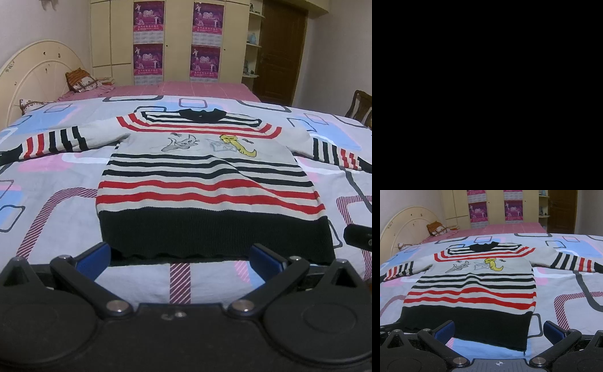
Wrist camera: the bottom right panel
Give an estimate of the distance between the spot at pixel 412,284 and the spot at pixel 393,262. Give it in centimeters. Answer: 43.7 cm
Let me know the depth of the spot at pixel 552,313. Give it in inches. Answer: 11.2 in
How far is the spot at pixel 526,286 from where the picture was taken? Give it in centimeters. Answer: 36.8 cm
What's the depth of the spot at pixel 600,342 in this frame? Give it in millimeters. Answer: 61 mm
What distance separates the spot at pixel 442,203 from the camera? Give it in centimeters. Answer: 244.4 cm
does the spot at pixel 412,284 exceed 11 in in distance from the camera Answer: yep
